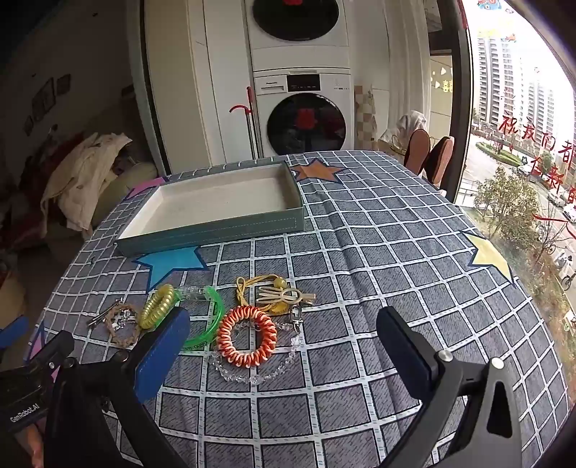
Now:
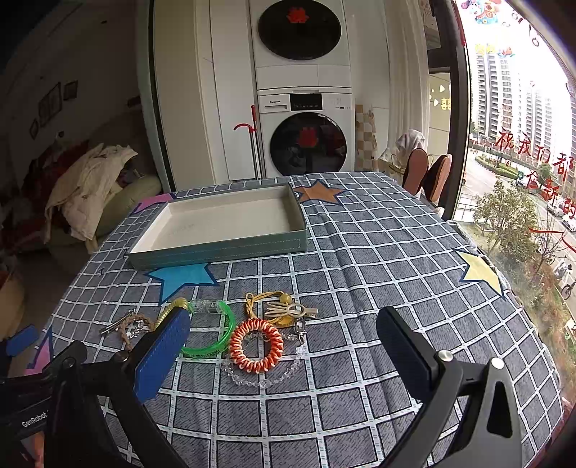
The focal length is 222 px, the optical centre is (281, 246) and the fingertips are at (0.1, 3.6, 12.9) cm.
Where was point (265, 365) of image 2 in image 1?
[256, 358]
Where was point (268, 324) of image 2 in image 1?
[260, 312]
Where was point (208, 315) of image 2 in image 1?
[196, 302]
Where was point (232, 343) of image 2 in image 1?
[220, 334]
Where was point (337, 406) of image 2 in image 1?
[337, 406]
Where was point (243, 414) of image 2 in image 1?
[233, 413]
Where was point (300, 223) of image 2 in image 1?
[297, 201]
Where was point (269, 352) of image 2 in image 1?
[260, 344]
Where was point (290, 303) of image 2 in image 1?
[285, 288]
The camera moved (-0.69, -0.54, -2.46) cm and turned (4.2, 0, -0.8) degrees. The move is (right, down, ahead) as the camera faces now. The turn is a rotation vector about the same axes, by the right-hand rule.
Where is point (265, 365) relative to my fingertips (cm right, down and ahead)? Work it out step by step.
Match in image 1: (256, 358)
Lens distortion: too large to triangulate
Depth by eye ≈ 17.9 cm
Right of the camera ≈ -1.5 cm
Down from the camera ≈ 10.7 cm
From the fingertips = (right, down, depth) − fingertips = (-1.5, 10.7, 17.9) − (0.1, 3.6, 12.9) = (-1.6, 7.1, 5.0) cm
Would the fingertips close on that exact spot? no
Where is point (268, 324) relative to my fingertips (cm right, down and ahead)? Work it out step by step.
Match in image 1: (260, 312)
Lens distortion: small
Without the rotation = (260, 312) rotated by (-4.2, 0, 0.8) degrees = (258, 330)
Disparity in x = 258 − 268 = -10 px
Pixels from centre = 258 − 281 = -23 px
Depth = (focal length × move right − pixels from centre × move ahead) ÷ disparity = (222 × (-0.69) − (-23) × (-2.46)) ÷ (-10) = (-153.18 − 56.58) ÷ (-10) = -209.76 ÷ (-10) = 21.0 cm
Right of the camera ≈ -1.3 cm
Down from the camera ≈ 7.8 cm
From the fingertips = (right, down, depth) − fingertips = (-1.3, 7.8, 21.0) − (0.1, 3.6, 12.9) = (-1.4, 4.2, 8.1) cm
Would the fingertips close on that exact spot? no
